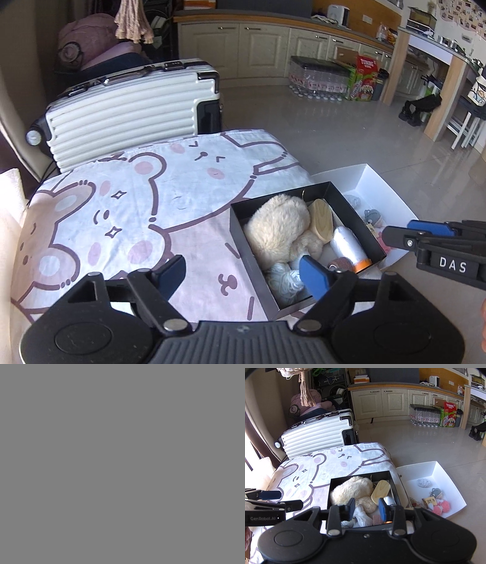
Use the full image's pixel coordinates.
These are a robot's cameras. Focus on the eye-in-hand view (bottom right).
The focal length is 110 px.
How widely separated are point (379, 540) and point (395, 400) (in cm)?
153.5

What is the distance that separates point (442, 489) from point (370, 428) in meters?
1.04

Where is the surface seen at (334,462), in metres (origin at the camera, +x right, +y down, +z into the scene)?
(-0.166, -0.048, 0.544)

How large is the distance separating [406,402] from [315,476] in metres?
1.42

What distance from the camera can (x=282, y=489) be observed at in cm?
44.7

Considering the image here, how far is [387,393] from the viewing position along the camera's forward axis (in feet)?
3.70

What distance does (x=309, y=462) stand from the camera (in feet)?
1.90

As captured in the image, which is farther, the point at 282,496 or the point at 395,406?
the point at 395,406

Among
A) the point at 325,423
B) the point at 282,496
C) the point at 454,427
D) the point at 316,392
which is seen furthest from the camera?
the point at 454,427

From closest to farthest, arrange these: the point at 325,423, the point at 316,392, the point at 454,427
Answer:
the point at 325,423 → the point at 316,392 → the point at 454,427

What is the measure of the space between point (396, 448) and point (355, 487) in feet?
2.25

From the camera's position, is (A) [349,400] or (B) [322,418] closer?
(B) [322,418]

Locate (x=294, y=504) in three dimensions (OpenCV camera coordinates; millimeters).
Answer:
(-124, 54, 154)

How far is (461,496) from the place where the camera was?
0.37m

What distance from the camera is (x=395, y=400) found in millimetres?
1195

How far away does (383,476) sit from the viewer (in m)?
0.38

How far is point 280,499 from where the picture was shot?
1.327ft

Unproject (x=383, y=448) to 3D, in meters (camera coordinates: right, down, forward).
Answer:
(0.087, -0.133, 0.606)

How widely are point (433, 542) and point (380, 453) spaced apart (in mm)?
535

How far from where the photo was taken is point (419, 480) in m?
0.58

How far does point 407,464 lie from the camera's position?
2.455ft

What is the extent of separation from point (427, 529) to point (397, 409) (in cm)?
155.2

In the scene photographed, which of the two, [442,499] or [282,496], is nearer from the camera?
[282,496]
